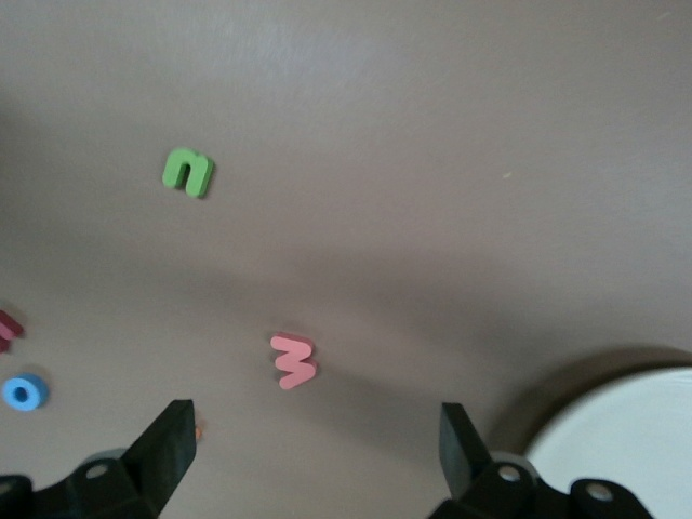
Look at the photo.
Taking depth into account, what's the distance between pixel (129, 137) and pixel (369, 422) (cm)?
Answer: I'd say 23.1 cm.
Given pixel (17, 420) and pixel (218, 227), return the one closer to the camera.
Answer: Pixel (218, 227) is closest.
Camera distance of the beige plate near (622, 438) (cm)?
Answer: Estimated at 25.9 cm.
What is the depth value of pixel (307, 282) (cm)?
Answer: 25.7 cm or so.
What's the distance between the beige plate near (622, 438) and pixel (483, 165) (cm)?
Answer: About 19.2 cm, straight-line.
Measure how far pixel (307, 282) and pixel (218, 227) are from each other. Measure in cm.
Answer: My estimate is 6.3 cm.
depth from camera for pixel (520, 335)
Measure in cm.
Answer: Depth: 25.4 cm.
